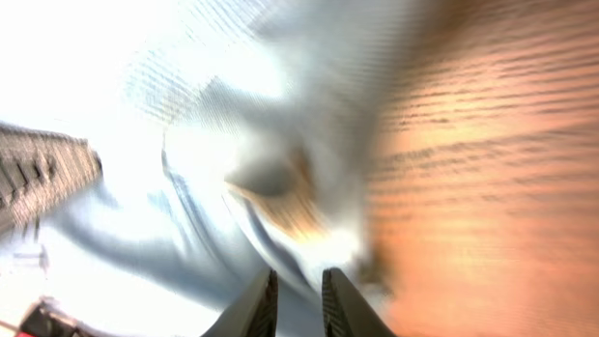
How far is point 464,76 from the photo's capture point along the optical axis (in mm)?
83

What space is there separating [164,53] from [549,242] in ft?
0.520

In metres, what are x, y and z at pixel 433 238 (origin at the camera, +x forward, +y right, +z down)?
(0.136, 0.058, 0.031)

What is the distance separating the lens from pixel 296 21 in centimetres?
8.9

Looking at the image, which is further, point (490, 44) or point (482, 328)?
point (482, 328)

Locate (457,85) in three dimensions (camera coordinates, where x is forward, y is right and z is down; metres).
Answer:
(0.085, 0.043, -0.023)

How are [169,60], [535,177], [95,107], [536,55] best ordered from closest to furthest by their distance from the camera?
[536,55] < [535,177] < [169,60] < [95,107]

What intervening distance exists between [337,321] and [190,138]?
0.109 meters

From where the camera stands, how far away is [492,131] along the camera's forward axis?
9.1 centimetres

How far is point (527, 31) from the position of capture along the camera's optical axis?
2.79 inches

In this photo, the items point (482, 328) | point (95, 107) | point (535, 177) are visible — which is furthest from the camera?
point (482, 328)

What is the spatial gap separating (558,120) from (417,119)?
0.035 metres

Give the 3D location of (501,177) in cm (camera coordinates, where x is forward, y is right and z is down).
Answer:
(10.1, 6.6, 0.3)

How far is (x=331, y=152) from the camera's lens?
0.120 meters

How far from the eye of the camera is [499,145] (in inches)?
3.69

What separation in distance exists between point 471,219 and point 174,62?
5.04 inches

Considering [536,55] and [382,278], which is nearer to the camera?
[536,55]

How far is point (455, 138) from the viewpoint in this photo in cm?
9.7

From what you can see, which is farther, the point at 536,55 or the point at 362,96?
the point at 362,96

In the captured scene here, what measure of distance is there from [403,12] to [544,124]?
4.9 centimetres

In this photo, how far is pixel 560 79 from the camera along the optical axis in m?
0.075

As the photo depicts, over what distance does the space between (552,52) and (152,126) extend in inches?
6.03

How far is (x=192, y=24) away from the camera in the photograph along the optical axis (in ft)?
0.336
